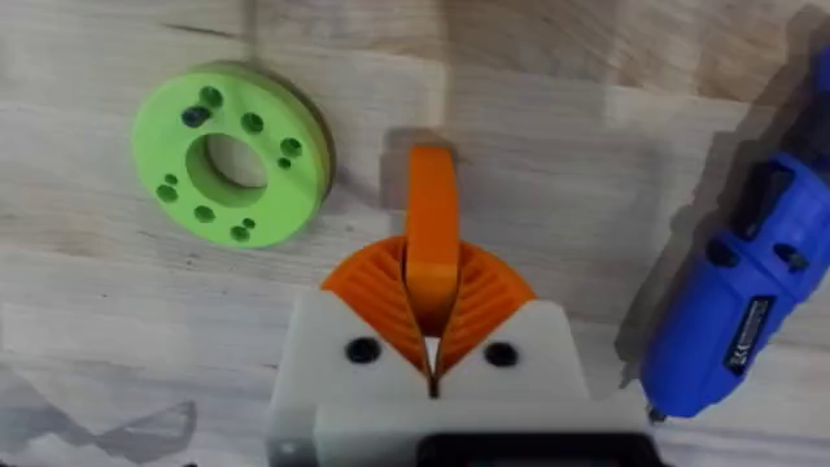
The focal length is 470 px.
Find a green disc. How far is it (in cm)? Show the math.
Position in the image: (221, 99)
Endpoints: (163, 86), (302, 225)
Apparent size = √((302 - 163)² + (225 - 86)²) = 197 px
True size ≈ 8.4 cm
Depth = focal length · true size / apparent size = 470 · 8.4 / 197 = 20.0 cm
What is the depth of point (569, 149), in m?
0.226
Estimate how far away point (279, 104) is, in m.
0.202
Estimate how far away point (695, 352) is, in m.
0.236
